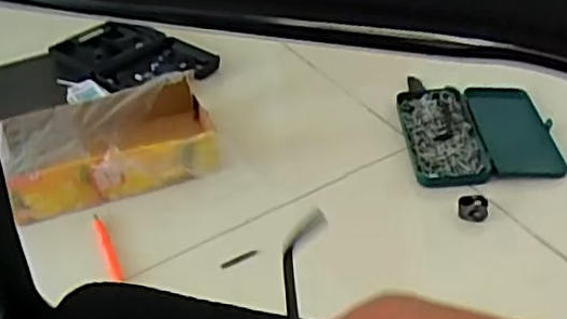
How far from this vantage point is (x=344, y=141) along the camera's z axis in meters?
1.228

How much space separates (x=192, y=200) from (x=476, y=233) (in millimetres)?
440

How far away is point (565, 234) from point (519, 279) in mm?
108

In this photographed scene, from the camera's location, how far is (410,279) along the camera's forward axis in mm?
1009

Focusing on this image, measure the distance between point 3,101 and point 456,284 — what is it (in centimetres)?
101.1

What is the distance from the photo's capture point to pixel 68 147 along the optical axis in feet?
3.681

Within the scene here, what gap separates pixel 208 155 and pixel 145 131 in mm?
177

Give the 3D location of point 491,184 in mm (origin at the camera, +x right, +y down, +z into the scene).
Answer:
(330, 39, 1112)

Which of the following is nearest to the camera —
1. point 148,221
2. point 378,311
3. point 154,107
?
point 378,311

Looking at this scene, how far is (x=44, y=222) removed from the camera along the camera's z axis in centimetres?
106.6

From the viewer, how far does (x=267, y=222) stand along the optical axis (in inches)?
42.48

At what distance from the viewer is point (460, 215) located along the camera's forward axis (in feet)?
3.486

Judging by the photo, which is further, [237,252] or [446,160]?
[446,160]

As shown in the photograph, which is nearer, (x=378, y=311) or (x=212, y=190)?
(x=378, y=311)

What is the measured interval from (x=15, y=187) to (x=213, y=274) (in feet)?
1.109

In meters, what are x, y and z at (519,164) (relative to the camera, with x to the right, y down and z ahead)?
(0.380, 0.009, 1.128)

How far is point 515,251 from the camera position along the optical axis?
1023 millimetres

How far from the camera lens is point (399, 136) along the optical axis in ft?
4.048

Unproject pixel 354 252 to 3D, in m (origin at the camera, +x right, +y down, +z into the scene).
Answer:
(0.103, 0.135, 1.019)

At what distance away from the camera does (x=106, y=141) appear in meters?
1.213

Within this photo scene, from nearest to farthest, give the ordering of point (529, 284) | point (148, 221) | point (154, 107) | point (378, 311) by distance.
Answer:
1. point (378, 311)
2. point (529, 284)
3. point (148, 221)
4. point (154, 107)

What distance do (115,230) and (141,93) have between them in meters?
0.249

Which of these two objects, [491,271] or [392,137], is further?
[392,137]
